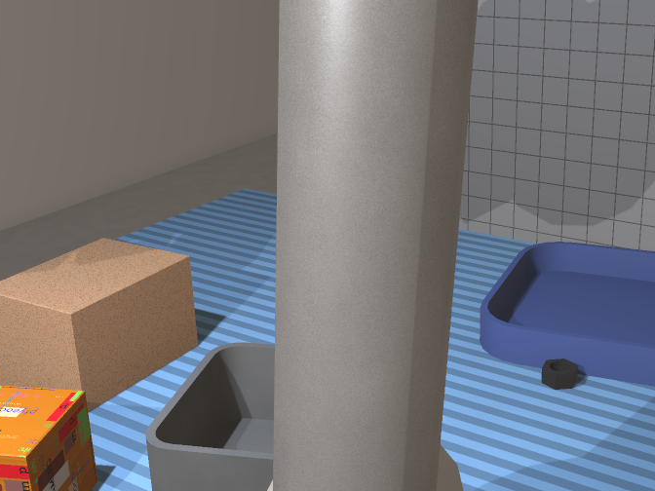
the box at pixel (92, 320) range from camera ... 75.0 cm
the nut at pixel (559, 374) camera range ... 75.9 cm
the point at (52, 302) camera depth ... 75.2 cm
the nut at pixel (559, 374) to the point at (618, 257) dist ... 24.2 cm
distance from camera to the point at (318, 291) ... 34.7 cm
